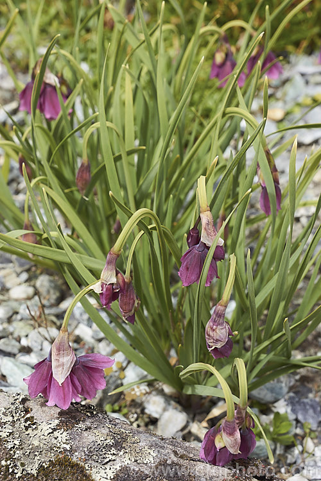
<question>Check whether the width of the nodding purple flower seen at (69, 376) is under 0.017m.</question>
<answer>No</answer>
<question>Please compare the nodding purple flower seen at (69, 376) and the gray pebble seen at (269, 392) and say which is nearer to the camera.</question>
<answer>The nodding purple flower</answer>
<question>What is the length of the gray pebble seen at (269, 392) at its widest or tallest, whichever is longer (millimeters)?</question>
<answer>About 22mm</answer>
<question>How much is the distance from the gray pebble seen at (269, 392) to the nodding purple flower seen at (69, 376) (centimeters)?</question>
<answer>About 15.9cm</answer>
